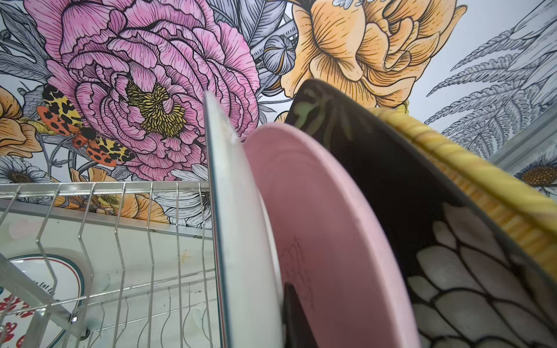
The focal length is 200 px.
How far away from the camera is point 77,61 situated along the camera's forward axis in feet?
0.94

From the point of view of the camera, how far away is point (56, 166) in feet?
1.31

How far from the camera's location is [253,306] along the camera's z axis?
0.06 m

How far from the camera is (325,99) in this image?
4.89 inches

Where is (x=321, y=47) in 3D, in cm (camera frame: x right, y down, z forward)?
(7.3, -18.8, 29.3)

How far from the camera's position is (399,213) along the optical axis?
0.313ft

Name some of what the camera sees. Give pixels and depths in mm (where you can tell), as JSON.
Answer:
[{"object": "pale plate", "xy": [238, 226]}, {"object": "pink plate", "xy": [316, 226]}, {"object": "black plate", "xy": [391, 195], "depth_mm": 97}]

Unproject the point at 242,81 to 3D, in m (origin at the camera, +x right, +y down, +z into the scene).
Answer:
(-0.050, -0.151, 0.315)

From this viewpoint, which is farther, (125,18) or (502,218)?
(125,18)

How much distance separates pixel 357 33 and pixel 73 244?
2.169 feet

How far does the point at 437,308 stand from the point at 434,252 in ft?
0.08

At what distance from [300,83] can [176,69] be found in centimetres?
19.4

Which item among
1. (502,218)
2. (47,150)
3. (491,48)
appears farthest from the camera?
(47,150)

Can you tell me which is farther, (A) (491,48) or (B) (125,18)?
(A) (491,48)

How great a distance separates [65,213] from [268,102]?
539mm

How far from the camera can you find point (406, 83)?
0.33 meters

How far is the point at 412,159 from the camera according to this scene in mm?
84

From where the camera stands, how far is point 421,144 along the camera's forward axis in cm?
11.3
